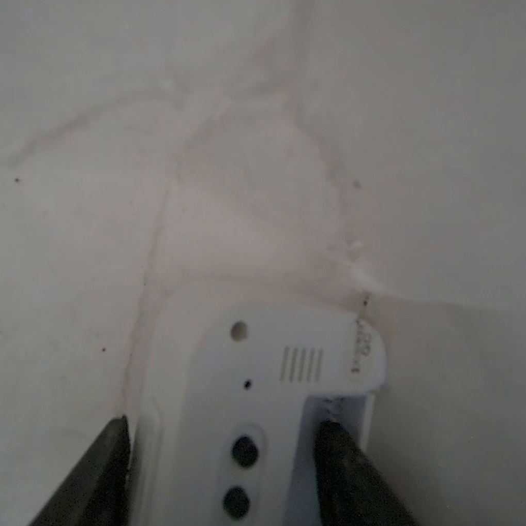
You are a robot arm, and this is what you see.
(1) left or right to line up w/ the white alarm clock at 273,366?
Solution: right
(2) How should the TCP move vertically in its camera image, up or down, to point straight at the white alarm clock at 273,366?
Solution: up
